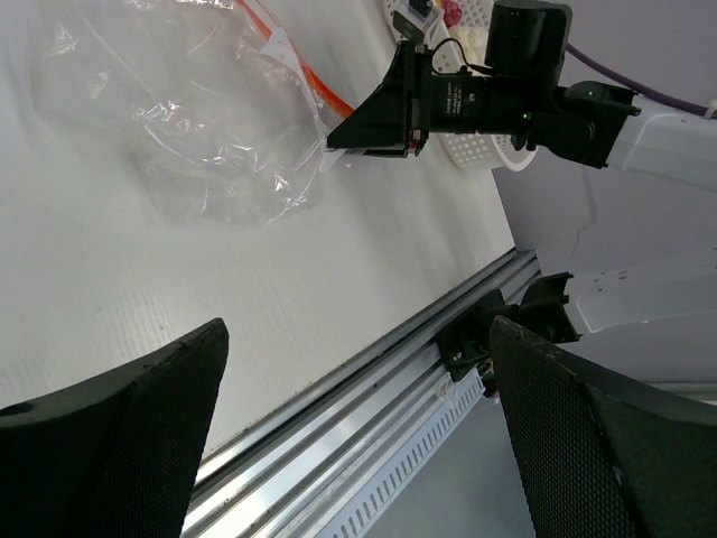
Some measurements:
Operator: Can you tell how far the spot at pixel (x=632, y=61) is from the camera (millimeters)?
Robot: 687 millimeters
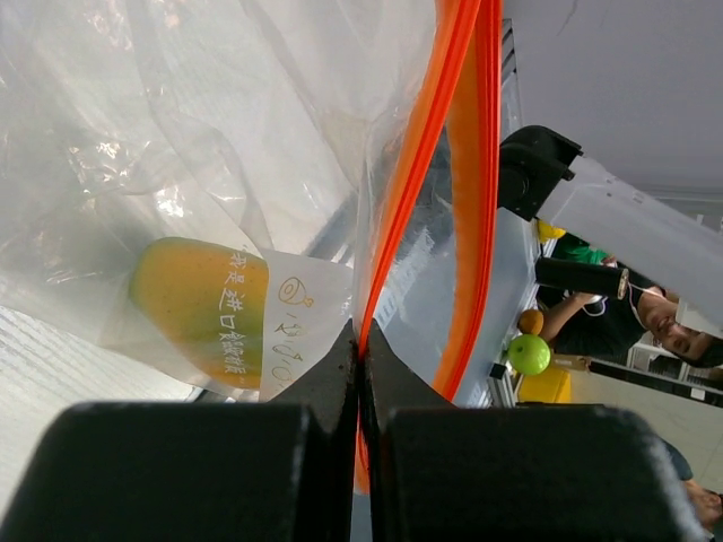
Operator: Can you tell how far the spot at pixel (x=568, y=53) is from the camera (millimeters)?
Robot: 632 millimeters
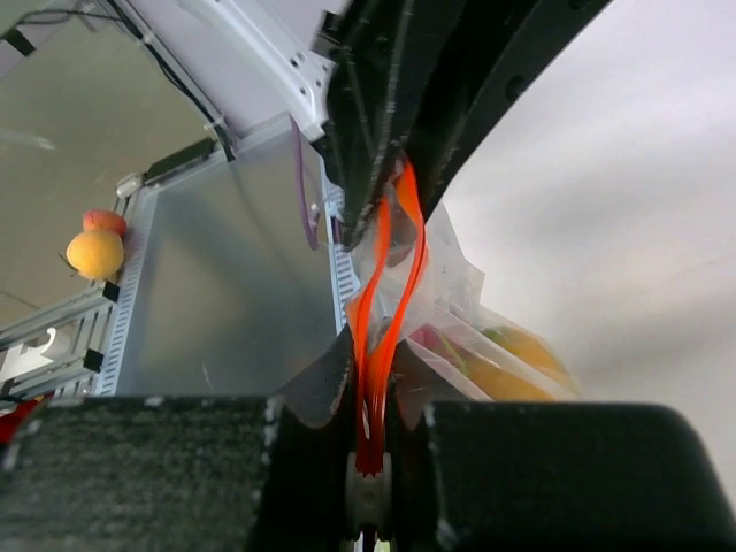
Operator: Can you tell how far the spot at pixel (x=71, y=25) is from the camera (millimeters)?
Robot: 628 millimeters
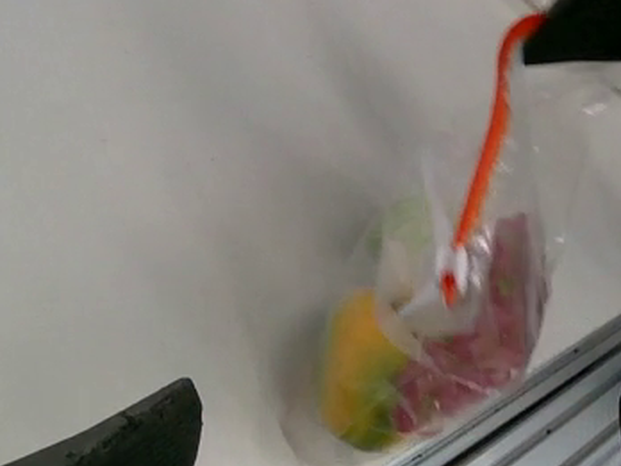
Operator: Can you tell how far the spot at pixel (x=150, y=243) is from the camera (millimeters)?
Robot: 452 millimeters
